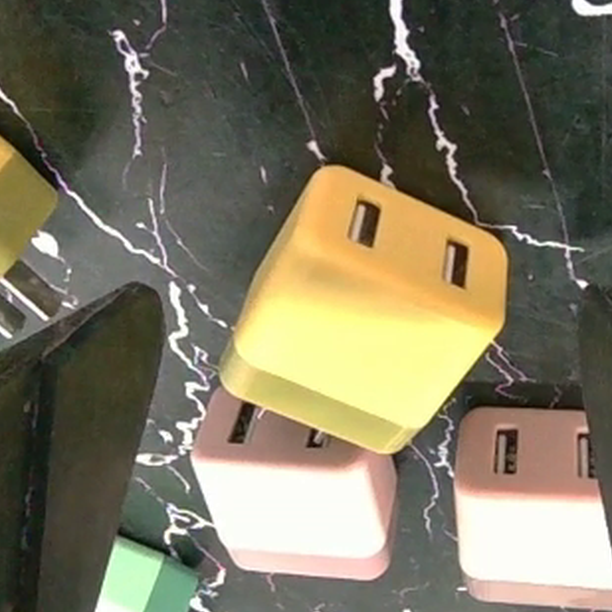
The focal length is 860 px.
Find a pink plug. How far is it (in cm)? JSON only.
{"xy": [300, 490], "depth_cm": 18.7}
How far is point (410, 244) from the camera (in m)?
0.148
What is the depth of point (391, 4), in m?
0.137
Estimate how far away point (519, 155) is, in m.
0.153
